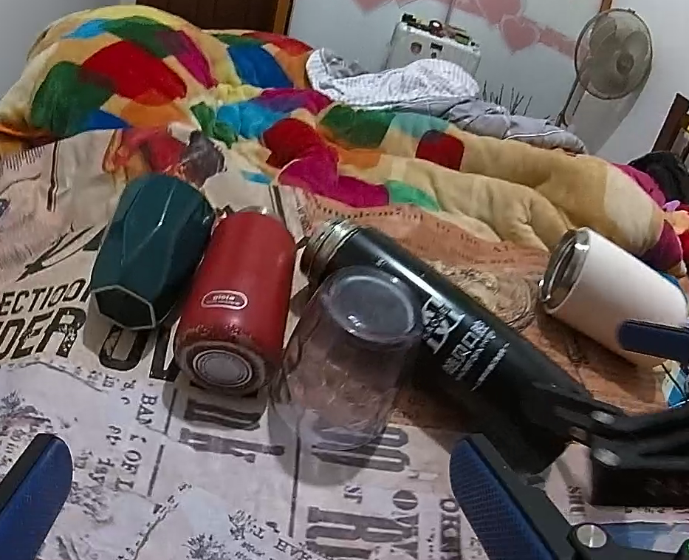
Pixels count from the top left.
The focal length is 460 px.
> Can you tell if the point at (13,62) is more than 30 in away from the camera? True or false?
True.
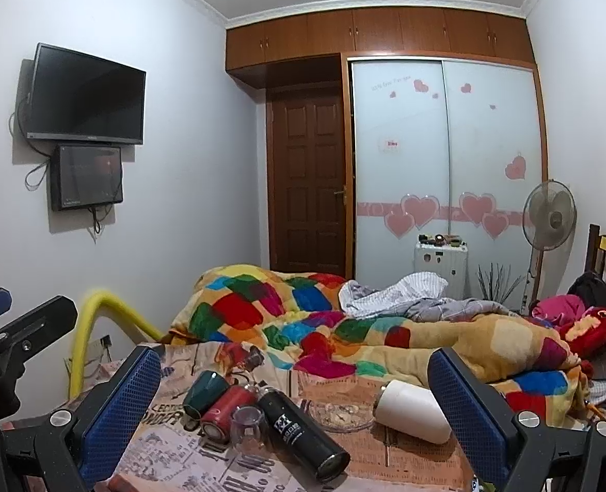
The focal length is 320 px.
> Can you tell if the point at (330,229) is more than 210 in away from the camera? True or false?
False.
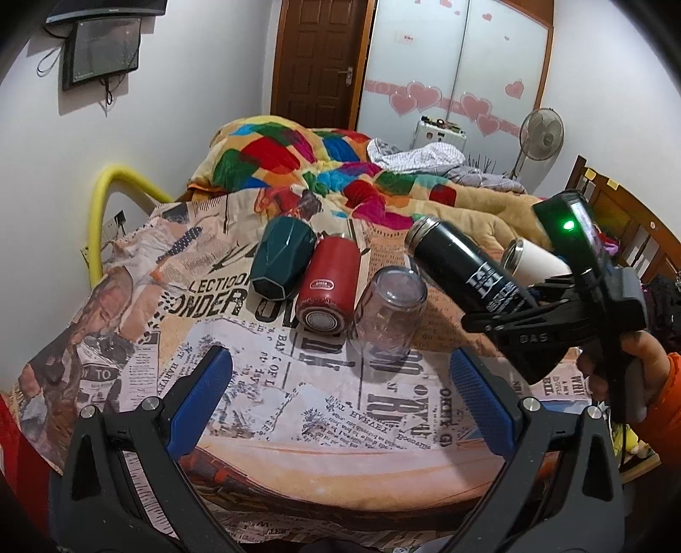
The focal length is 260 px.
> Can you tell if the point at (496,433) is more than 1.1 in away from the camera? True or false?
True.
